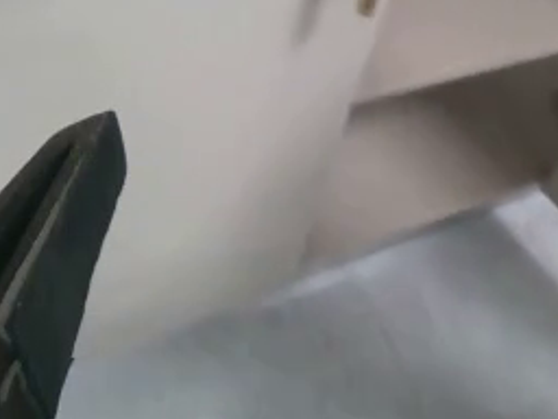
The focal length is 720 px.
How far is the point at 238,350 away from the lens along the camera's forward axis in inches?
33.24

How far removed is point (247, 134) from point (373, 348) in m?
0.43

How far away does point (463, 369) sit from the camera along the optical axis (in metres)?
0.89

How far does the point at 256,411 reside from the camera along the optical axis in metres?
0.82

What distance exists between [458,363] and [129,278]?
1.546 ft

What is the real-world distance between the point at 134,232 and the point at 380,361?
0.42 meters

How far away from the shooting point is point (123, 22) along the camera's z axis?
41.0 cm

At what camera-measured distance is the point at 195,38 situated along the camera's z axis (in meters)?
0.44

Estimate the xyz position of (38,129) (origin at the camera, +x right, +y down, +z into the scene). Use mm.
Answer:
(-145, -49, 440)

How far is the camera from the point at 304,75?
0.52 meters

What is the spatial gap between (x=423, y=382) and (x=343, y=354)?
0.351 feet

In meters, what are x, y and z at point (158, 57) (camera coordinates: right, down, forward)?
(-0.074, -0.094, 0.443)

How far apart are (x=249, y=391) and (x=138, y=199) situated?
0.37 metres

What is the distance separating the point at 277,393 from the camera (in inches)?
32.89

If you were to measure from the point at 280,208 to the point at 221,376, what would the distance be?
0.861 feet

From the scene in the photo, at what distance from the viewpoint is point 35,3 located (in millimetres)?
374

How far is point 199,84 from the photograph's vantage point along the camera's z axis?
47.9cm

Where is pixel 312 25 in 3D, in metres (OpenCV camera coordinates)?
(0.024, -0.127, 0.482)
